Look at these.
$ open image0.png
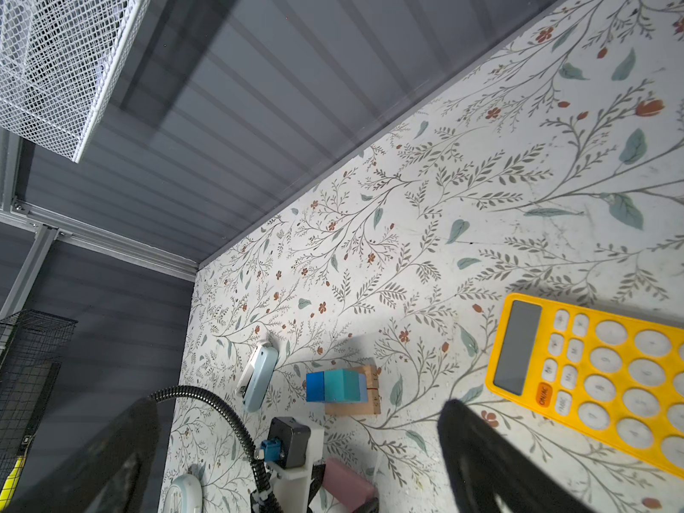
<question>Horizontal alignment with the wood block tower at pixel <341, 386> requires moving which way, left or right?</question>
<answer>right</answer>
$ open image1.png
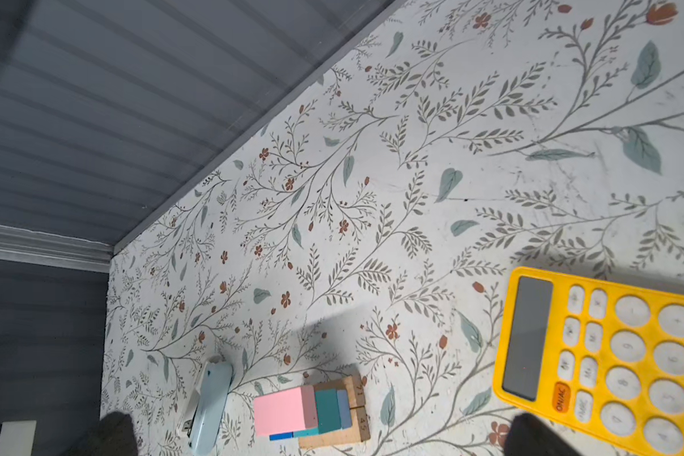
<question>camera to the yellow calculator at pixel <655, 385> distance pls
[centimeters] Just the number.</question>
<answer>21.0</answer>
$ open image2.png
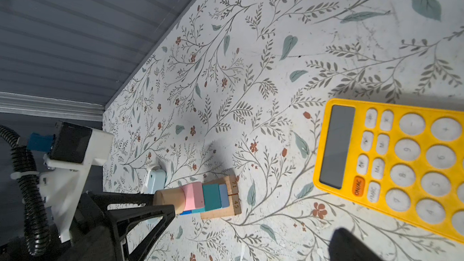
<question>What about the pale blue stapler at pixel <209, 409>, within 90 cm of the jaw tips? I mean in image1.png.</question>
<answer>Yes</answer>
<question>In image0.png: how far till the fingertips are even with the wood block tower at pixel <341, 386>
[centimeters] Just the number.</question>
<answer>15.8</answer>
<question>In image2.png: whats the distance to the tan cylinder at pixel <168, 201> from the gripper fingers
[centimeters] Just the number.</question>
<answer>19.5</answer>
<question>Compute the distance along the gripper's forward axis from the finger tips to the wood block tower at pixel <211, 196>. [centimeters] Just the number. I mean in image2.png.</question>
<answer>15.4</answer>
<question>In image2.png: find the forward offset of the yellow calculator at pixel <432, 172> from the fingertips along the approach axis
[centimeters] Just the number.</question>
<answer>6.8</answer>
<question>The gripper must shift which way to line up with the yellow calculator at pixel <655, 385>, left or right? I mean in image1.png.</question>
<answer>right</answer>
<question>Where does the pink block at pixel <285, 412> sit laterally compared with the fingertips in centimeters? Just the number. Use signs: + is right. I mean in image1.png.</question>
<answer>-2.7</answer>
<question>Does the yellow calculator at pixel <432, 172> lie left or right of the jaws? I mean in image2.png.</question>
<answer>right</answer>
